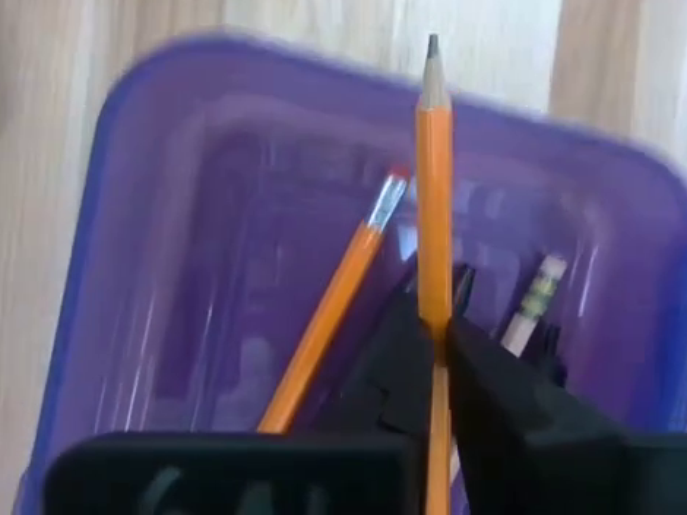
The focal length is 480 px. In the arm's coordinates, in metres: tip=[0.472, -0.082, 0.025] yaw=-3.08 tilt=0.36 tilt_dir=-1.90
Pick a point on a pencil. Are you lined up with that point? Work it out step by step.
Pencil: at (366, 239)
Where the gripper would land: (408, 314)
Error right in the image ≈ -0.014 m
Error up in the image ≈ 0.022 m
Image right, in the arm's axes = (cos(yaw), sin(yaw)) = (cos(-3.08), sin(-3.08)) = (-0.998, -0.062)
Image up, in the arm's axes = (-sin(yaw), cos(yaw)) = (0.062, -0.998)
Move = error right · image right + error up · image up = -0.014 · (-0.998, -0.062) + 0.022 · (0.062, -0.998) = (0.015, -0.021) m
Target = tip + move = (0.472, -0.082) + (0.015, -0.021) = (0.487, -0.103) m
Length of the move = √(0.015² + (-0.021)²) = 0.026 m
Lined up (within 0.02 m)? 0.026 ≥ 0.02, so no
